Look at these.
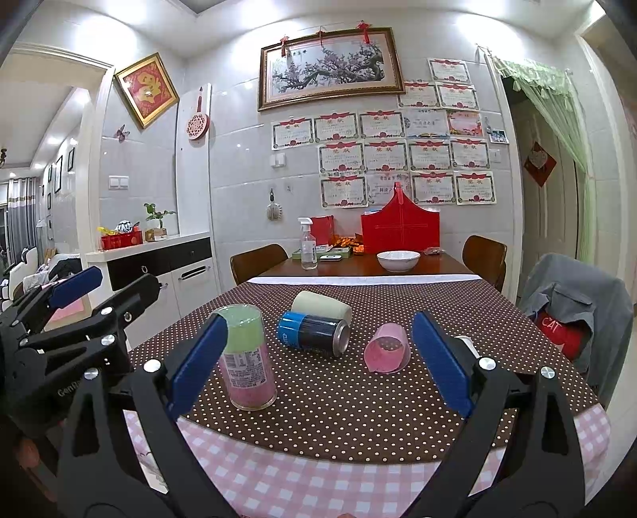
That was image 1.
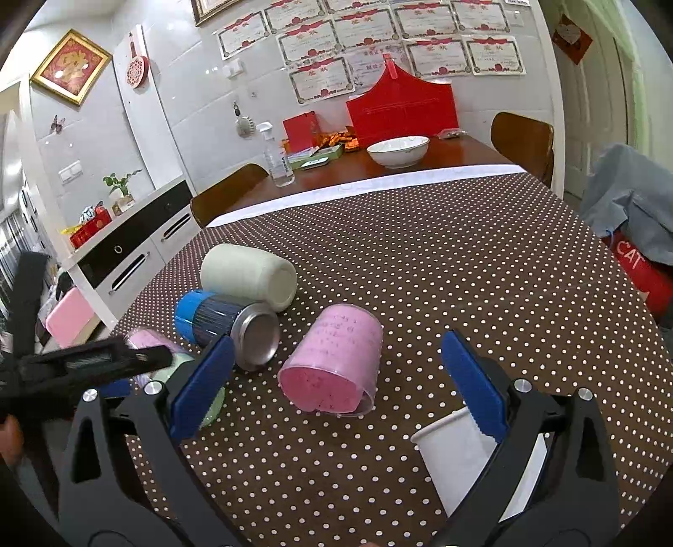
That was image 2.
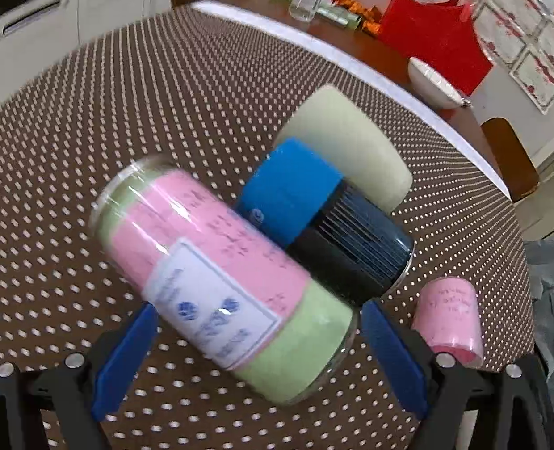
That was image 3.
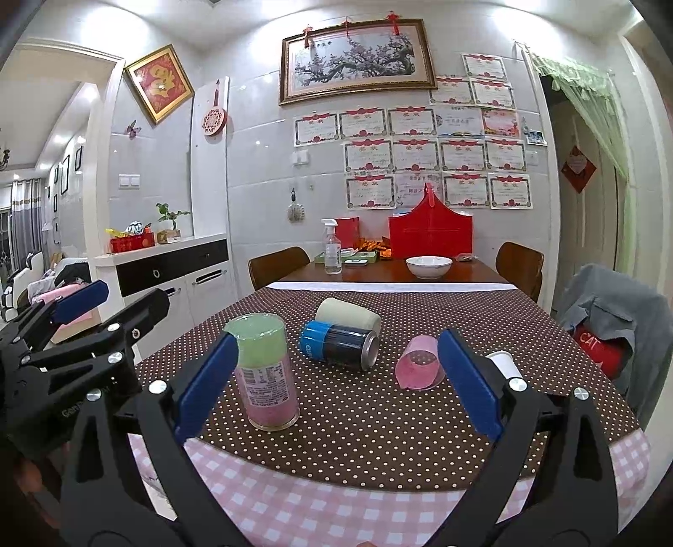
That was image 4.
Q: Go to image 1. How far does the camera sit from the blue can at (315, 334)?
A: The depth is 37.7 cm.
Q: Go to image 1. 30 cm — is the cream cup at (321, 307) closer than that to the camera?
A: no
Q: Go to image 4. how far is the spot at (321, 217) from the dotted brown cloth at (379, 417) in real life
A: Just about 132.4 cm.
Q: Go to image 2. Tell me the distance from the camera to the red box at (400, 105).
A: I'd say 81.5 cm.
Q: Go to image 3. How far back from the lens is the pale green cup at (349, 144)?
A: I'd say 16.2 cm.
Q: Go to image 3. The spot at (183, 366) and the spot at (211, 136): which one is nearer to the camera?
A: It's the spot at (183, 366).
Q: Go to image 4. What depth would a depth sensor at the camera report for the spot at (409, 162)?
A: I'd say 132.0 cm.
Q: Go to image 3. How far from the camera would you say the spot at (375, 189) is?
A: I'd estimate 16.5 cm.
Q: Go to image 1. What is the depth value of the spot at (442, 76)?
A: It's 115.8 cm away.
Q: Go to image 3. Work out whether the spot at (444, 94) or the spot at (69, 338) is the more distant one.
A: I think the spot at (444, 94).
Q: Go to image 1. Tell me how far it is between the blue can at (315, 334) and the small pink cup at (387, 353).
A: roughly 11.9 cm
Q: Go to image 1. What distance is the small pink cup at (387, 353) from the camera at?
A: Somewhere near 33.1 cm.
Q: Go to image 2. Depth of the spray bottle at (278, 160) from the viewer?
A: 75.4 cm, roughly.
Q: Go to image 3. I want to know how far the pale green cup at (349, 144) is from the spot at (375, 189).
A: ~3.3 cm
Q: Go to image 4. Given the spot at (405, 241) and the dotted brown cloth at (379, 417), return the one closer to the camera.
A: The nearer one is the dotted brown cloth at (379, 417).
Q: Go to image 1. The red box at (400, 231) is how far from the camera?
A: About 119.9 cm.
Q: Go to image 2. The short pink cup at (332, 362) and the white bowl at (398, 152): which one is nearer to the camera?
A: Closer: the short pink cup
